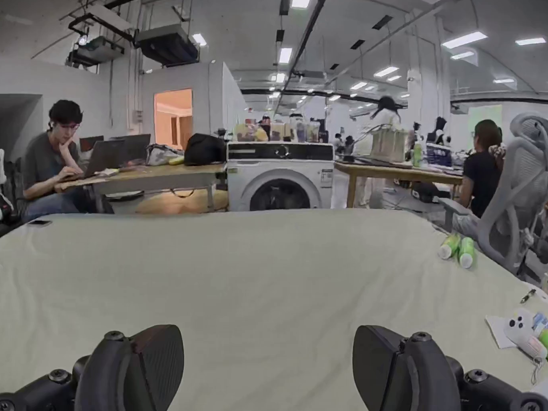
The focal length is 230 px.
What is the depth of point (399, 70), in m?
5.307
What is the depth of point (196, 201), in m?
1.525
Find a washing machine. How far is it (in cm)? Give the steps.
Location: (268, 175)
Endpoints: (227, 176), (332, 175)
Size in the image = sqrt((332 - 227)**2 + (176 - 175)**2) = 105 px
Real size ~ 57.4 cm
Depth = focal length * real size / size in the image = 230 * 57.4 / 105 = 125.7 cm
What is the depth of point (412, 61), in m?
4.374
